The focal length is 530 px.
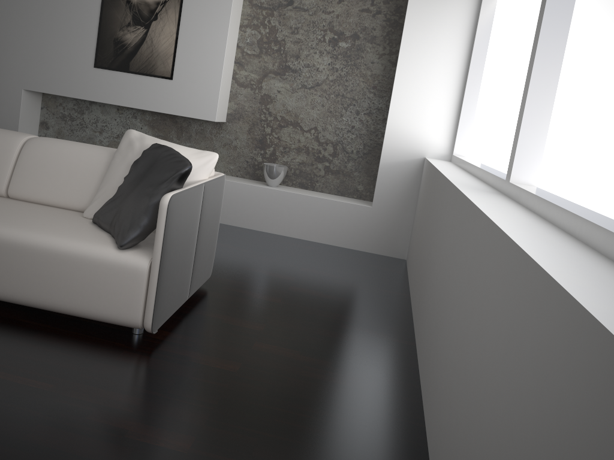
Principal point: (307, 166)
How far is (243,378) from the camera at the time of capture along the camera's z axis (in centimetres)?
210

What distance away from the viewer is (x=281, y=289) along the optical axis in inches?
126

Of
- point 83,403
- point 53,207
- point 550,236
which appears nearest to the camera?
point 550,236

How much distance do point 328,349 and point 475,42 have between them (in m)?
2.74

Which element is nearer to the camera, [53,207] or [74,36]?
[53,207]

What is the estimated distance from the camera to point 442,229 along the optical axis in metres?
2.49

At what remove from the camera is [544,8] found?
7.06 ft

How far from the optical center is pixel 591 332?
73 centimetres

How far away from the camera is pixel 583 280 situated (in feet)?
3.07

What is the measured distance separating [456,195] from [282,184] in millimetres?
2703

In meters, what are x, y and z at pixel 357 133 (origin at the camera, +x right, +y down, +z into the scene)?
(0.44, -0.29, 4.66)

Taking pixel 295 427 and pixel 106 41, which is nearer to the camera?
pixel 295 427

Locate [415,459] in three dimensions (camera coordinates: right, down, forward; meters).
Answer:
(0.36, 0.98, 1.77)

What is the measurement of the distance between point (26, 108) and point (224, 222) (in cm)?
218

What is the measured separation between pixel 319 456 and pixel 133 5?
4030 millimetres

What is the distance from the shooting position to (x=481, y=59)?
13.5 feet

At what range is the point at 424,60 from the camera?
14.0 feet

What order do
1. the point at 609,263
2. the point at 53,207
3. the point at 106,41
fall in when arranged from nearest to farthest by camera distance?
the point at 609,263
the point at 53,207
the point at 106,41

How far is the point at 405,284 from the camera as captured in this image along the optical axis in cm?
370

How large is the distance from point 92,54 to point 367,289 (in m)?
3.18

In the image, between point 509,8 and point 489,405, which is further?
point 509,8

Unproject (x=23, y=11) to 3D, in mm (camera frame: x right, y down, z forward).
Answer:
(-2563, -1401, 4766)

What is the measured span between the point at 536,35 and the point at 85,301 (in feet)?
7.21
